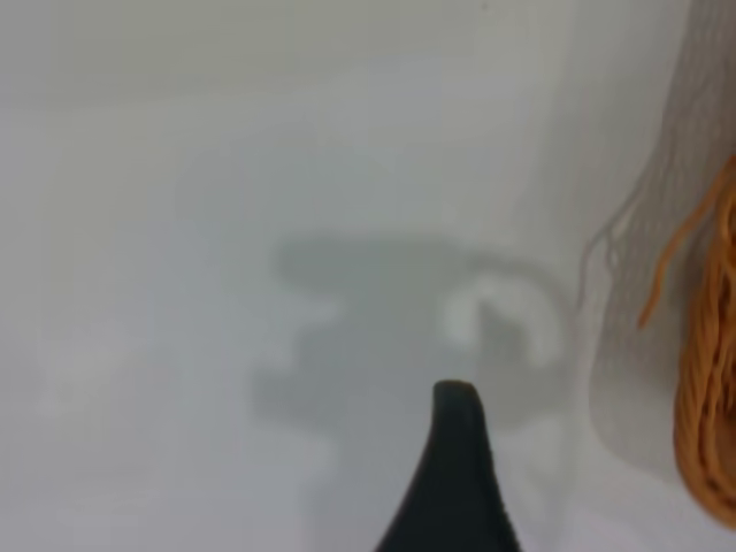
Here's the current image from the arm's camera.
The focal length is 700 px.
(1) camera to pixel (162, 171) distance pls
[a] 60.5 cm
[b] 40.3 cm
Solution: [b]
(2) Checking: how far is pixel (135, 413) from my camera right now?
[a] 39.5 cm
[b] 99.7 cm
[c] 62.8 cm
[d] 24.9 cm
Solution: [a]
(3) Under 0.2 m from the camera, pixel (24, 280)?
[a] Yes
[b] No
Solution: [b]
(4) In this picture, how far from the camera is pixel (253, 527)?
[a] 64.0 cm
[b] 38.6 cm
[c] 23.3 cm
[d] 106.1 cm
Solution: [b]
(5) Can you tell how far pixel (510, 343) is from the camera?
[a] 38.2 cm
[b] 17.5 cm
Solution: [a]
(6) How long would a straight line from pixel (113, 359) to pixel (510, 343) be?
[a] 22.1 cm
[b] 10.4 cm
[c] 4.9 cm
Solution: [a]
